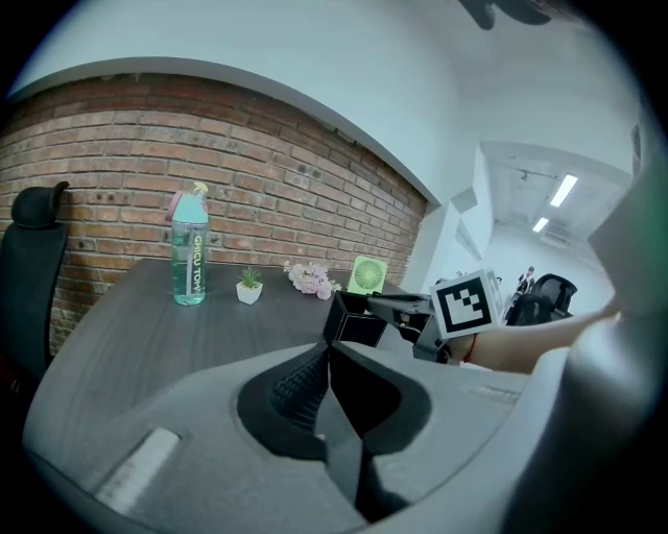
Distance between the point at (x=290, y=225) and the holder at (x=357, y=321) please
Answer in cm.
54.0
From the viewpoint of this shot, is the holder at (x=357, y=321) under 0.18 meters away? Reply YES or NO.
NO
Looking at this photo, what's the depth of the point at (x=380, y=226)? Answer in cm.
98.4
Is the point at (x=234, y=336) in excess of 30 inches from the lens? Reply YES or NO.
NO
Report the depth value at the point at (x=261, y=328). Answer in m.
0.319
